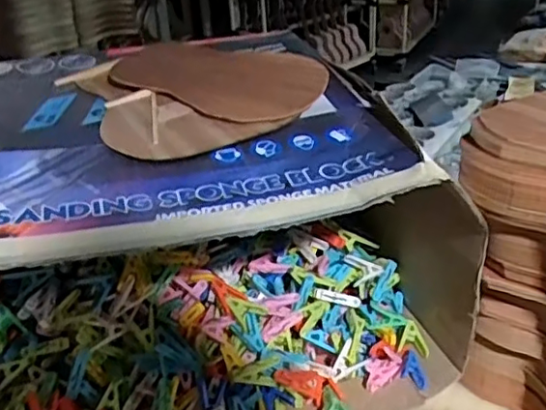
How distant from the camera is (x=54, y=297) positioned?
699 millimetres

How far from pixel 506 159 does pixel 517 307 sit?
0.579ft

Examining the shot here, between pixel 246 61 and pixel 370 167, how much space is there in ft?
0.871

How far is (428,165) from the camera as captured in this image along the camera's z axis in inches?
22.02

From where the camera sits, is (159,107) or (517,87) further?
(517,87)

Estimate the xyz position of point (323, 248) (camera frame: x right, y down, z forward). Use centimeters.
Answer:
(6.6, 5.8, 80.2)

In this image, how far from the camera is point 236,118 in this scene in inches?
26.39

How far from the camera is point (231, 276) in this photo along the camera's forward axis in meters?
0.771

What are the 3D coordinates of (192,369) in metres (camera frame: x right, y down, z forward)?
(-0.089, 0.184, 0.685)

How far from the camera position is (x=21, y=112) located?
2.307 feet

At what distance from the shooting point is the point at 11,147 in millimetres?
607

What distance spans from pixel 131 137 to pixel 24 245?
0.189m

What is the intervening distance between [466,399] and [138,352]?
37.9 centimetres

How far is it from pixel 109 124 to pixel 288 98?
0.675ft

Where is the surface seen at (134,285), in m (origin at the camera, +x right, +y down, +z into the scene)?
(-0.154, 0.090, 0.687)

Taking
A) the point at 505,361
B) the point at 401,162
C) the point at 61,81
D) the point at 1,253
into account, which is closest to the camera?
the point at 1,253

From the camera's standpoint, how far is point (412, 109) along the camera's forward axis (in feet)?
4.745

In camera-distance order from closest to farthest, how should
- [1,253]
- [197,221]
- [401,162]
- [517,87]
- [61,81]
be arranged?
[1,253]
[197,221]
[401,162]
[61,81]
[517,87]

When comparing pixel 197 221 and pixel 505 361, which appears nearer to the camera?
pixel 197 221

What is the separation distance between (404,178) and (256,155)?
155 mm

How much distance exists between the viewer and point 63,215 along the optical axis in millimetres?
526

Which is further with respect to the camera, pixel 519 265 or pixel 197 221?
pixel 519 265

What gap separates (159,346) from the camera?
2.219 feet
